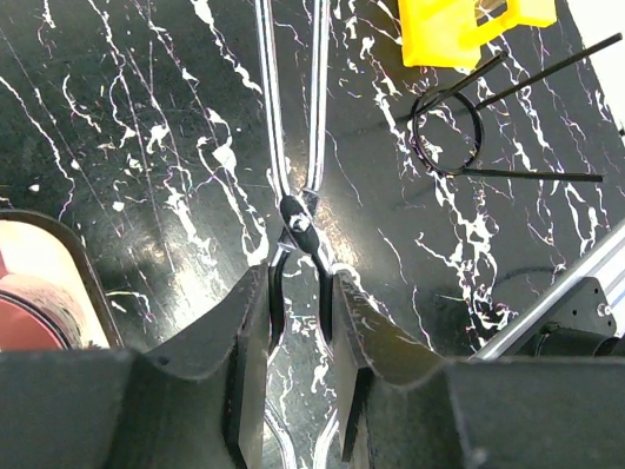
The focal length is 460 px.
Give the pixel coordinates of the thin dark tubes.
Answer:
(544, 66)

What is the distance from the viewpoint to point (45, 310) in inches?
6.97

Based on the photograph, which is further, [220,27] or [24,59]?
[220,27]

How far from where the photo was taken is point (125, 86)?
0.987ft

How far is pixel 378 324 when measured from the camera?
9.9 cm

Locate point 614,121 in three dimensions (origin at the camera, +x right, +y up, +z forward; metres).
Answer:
(0.345, 0.128, 0.516)

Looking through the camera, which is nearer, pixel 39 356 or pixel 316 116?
pixel 39 356

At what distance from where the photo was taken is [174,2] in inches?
12.45

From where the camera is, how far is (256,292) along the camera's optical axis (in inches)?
4.68

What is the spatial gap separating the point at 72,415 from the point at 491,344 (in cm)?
44.2

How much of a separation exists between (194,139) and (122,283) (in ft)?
0.36

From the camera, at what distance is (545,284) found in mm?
459

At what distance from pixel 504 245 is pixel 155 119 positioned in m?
0.33

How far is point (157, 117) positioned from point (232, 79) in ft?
0.20

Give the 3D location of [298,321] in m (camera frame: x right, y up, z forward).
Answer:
(-0.011, -0.065, 0.347)

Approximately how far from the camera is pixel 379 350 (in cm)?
8.4

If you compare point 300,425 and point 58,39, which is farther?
point 300,425

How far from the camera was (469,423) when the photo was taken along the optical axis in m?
0.04

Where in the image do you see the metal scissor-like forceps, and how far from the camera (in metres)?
(303, 225), 0.141 metres
